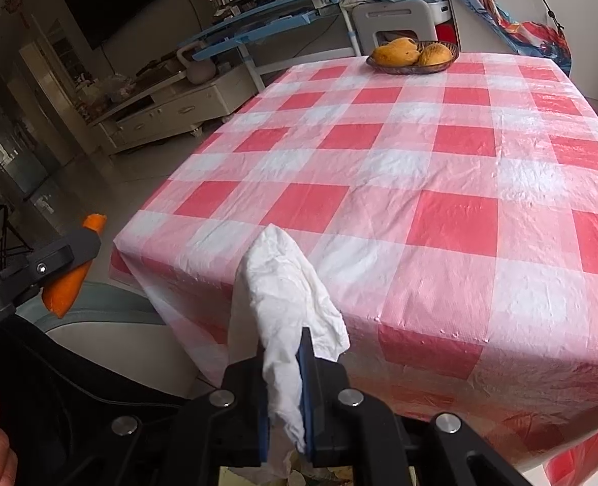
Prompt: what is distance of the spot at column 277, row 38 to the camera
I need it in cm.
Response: 139.8cm

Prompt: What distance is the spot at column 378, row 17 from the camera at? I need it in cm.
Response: 94.7cm

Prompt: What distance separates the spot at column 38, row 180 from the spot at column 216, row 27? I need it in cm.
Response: 418.5cm

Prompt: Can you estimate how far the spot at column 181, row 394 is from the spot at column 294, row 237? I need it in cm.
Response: 50.5cm

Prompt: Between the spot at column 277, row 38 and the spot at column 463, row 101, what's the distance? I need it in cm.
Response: 148.0cm

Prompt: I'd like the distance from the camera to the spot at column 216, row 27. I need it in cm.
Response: 97.0cm

